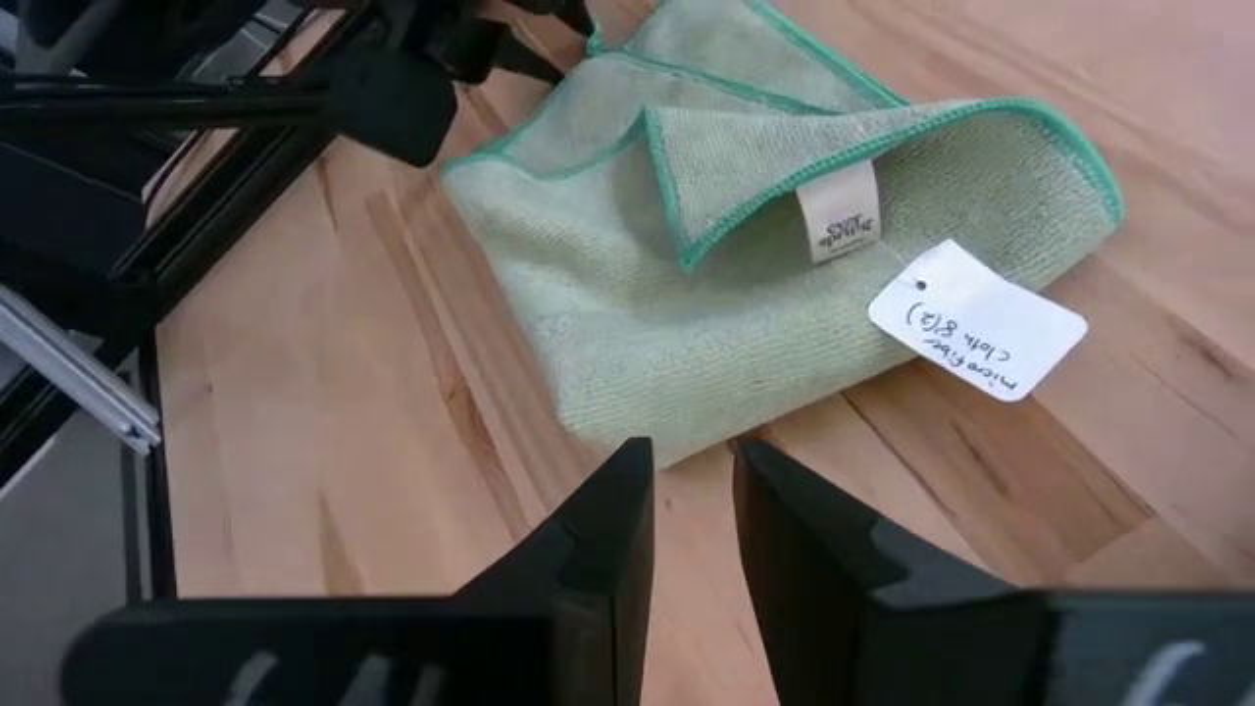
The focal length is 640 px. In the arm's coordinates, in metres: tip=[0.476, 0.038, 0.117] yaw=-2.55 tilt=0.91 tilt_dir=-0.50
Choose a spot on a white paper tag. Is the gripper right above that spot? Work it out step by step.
White paper tag: pixel (969, 320)
Where the gripper would land: (859, 542)
Error right in the picture ≈ 0.045 m
Error up in the picture ≈ 0.055 m
Picture right, in the arm's axes = (cos(yaw), sin(yaw)) = (cos(-2.55), sin(-2.55)) = (-0.830, -0.558)
Picture up, in the arm's axes = (-sin(yaw), cos(yaw)) = (0.558, -0.830)
Move = error right × picture right + error up × picture up = 0.045 × (-0.830, -0.558) + 0.055 × (0.558, -0.830) = (-0.007, -0.071) m
Target = tip + move = (0.476, 0.038) + (-0.007, -0.071) = (0.469, -0.033) m
Distance to move = √((-0.007)² + (-0.071)²) = 0.071 m
Lined up (within 0.02 m)? 0.071 ≥ 0.02, so no
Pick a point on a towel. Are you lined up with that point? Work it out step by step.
Towel: pixel (630, 208)
Where the gripper would land: (859, 542)
Error right in the picture ≈ -0.066 m
Error up in the picture ≈ 0.133 m
Picture right, in the arm's axes = (cos(yaw), sin(yaw)) = (cos(-2.55), sin(-2.55)) = (-0.830, -0.558)
Picture up, in the arm's axes = (-sin(yaw), cos(yaw)) = (0.558, -0.830)
Move = error right × picture right + error up × picture up = -0.066 × (-0.830, -0.558) + 0.133 × (0.558, -0.830) = (0.129, -0.074) m
Target = tip + move = (0.476, 0.038) + (0.129, -0.074) = (0.605, -0.036) m
Distance to move = √(0.129² + (-0.074)²) = 0.149 m
Lined up (within 0.02 m)? 0.149 ≥ 0.02, so no
